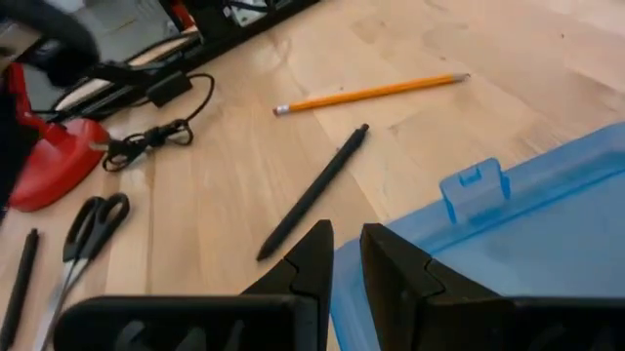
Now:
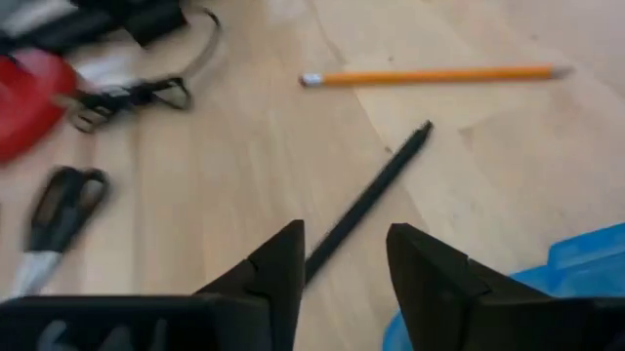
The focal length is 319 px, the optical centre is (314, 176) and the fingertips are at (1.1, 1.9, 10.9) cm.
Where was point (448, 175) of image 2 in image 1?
[381, 159]
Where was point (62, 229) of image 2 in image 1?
[92, 240]
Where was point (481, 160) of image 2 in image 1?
[404, 145]
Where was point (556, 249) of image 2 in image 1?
[444, 185]
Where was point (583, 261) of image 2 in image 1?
[473, 197]
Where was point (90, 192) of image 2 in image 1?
[115, 212]
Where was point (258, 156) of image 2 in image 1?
[242, 169]
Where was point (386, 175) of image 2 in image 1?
[334, 164]
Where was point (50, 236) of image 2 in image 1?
[83, 246]
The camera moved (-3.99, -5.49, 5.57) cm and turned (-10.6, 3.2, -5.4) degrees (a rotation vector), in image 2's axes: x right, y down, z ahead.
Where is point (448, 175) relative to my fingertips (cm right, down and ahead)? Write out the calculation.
Same point in image 1: (381, 159)
Lens distortion: small
Without the rotation = (381, 159) rotated by (10.6, -3.2, 5.4) degrees = (368, 105)
Disparity in x = 368 - 448 = -80 px
Pixels from centre = 368 - 314 = 54 px
Depth = (focal length * move right - pixels from centre * move ahead) / disparity = (319 * (-3.99) - 54 * 5.57) / (-80) = (-1272.81 - 300.78) / (-80) = -1573.59 / (-80) = 19.7 cm
Right of the camera = (x - centre x) * depth / focal length = (448 - 314) * 19.7 / 319 = 8.3 cm
Down from the camera = (y - centre y) * depth / focal length = (175 - 176) * 19.7 / 319 = -0.1 cm
From the fingertips = (right, down, depth) - fingertips = (8.3, -0.1, 19.7) - (1.1, 1.9, 10.9) = (7.2, -2.0, 8.8) cm
Would the fingertips close on that exact spot? no
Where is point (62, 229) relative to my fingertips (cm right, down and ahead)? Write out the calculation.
Same point in image 1: (92, 240)
Lens distortion: small
Without the rotation = (92, 240) rotated by (10.6, -3.2, 5.4) degrees = (65, 159)
Disparity in y = 159 - 229 = -70 px
Pixels from centre = 159 - 176 = -17 px
Depth = (focal length * move down - pixels from centre * move ahead) / disparity = (319 * (-5.49) - (-17) * 5.57) / (-70) = (-1751.31 - (-94.69)) / (-70) = -1656.62 / (-70) = 23.7 cm
Right of the camera ~ -19.0 cm
Down from the camera ~ 4.0 cm
From the fingertips = (right, down, depth) - fingertips = (-19.0, 4.0, 23.7) - (1.1, 1.9, 10.9) = (-20.1, 2.1, 12.8) cm
Would the fingertips close on that exact spot? no
